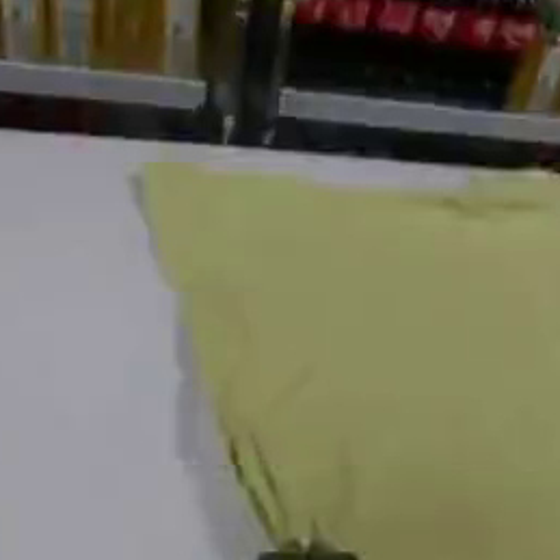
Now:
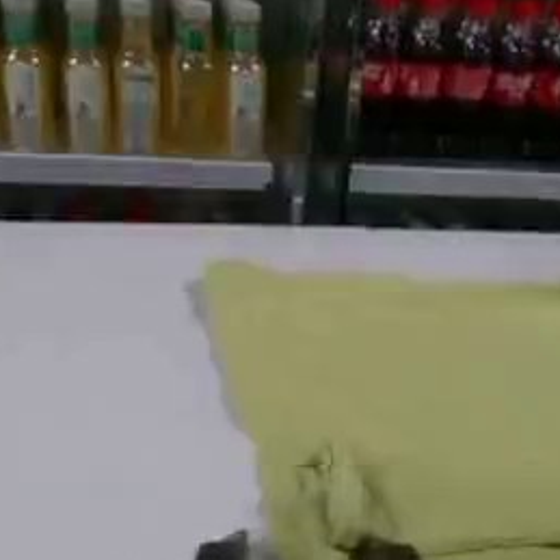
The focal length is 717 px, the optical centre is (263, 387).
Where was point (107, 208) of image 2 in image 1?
[40, 118]
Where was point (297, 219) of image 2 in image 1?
[228, 140]
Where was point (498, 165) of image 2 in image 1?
[420, 98]
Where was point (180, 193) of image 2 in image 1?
[114, 107]
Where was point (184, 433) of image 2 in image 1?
[110, 311]
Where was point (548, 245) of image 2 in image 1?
[442, 175]
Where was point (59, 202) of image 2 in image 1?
out of view
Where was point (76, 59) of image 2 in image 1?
out of view
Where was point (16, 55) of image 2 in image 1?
out of view
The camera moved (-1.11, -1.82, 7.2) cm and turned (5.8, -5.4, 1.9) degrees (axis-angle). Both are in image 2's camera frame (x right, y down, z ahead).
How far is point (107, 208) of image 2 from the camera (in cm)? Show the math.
In image 1: (40, 118)
Lens distortion: small
Corrected for the turn = (40, 118) rotated by (-5.8, 5.4, -1.9) degrees = (111, 209)
Shift in x = 111 − 107 = 4 px, too small to triangulate
Depth ≈ 116.4 cm
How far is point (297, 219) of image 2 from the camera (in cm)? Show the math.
In image 1: (228, 140)
Lens distortion: small
Corrected for the turn = (228, 140) rotated by (-5.8, 5.4, -1.9) degrees = (289, 219)
Shift in x = 289 − 297 = -8 px, too small to triangulate
Depth ≈ 98.6 cm
